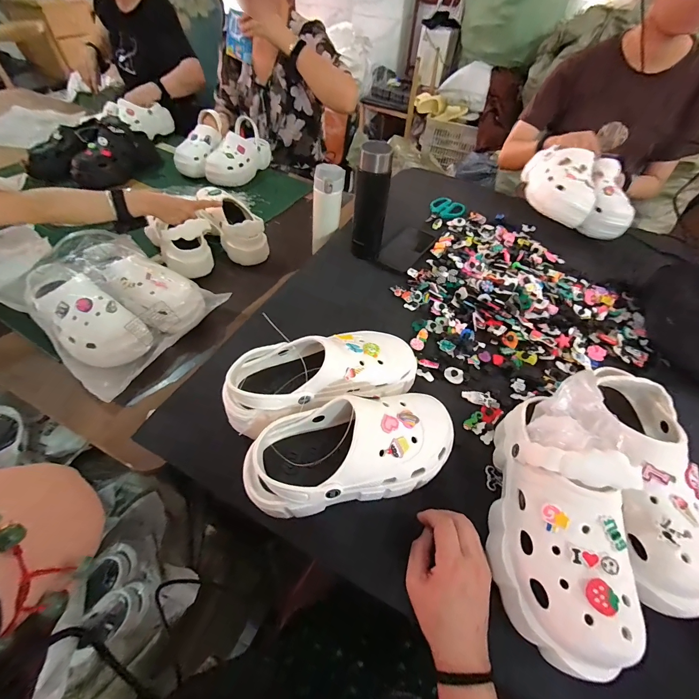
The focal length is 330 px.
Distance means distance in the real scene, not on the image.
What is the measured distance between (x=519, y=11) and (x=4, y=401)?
2923 millimetres

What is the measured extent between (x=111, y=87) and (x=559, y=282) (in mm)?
1916

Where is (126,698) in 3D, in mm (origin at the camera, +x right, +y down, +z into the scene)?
(-372, 583, 556)

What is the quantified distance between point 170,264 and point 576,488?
0.822 m

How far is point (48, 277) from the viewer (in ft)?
2.075

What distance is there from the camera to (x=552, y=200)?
2.326 feet

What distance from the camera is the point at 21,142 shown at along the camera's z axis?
1.211m

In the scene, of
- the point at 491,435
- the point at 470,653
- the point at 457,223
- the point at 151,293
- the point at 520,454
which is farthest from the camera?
the point at 457,223

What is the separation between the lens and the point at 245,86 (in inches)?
45.59

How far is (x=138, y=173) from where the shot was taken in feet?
3.593

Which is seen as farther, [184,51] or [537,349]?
[184,51]

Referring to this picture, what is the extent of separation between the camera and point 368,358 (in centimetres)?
43.3

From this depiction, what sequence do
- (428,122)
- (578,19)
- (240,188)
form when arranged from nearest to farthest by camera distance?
(240,188), (578,19), (428,122)

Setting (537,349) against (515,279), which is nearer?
(537,349)

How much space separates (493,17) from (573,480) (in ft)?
8.848

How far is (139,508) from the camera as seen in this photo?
74.8cm

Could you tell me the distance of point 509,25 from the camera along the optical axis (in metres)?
1.986

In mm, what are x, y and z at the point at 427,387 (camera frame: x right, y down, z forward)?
(121, 59, 515)

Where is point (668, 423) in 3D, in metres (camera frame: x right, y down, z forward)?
(0.388, 0.089, 0.405)

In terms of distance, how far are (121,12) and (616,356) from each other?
76.82 inches

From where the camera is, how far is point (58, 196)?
2.286 ft

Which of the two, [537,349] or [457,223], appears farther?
[457,223]

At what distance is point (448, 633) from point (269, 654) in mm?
269
